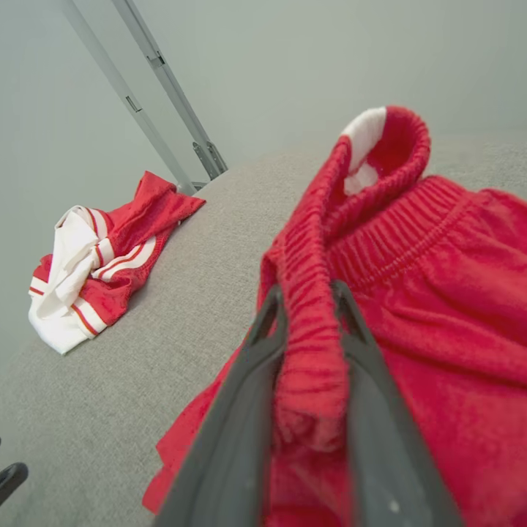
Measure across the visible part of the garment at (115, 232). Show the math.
True size ~ 20.0 cm
Opposite edges: (40, 336), (156, 176)
Apparent size = sqrt((156 - 40)**2 + (336 - 176)**2) = 198 px
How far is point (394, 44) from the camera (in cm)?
58.3
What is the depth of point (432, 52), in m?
0.554
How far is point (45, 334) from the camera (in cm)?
32.5
